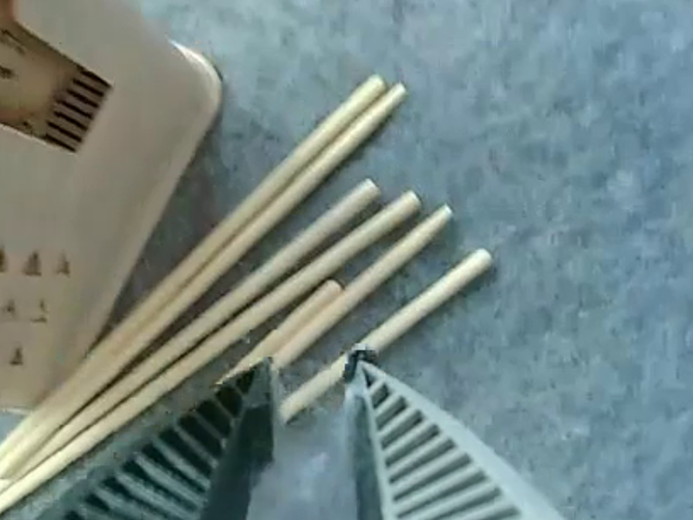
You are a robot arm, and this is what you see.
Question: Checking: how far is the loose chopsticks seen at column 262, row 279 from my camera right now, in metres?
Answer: ~0.250 metres

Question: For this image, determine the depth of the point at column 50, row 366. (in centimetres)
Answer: ~25.2 centimetres

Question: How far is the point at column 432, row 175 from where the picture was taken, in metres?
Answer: ~0.245 metres

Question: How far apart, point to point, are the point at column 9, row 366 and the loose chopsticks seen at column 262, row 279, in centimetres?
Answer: ~8.3 centimetres

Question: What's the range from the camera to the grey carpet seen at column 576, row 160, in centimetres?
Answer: ~23.5 centimetres

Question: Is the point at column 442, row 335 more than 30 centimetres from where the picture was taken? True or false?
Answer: false

